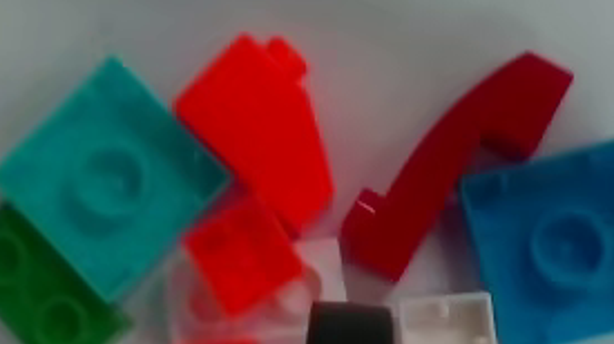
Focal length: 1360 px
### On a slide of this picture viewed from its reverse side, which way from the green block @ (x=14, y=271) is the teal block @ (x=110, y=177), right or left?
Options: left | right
left

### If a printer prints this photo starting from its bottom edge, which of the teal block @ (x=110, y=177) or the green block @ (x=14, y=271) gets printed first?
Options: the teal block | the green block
the green block

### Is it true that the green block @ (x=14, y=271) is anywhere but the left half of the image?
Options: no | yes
no

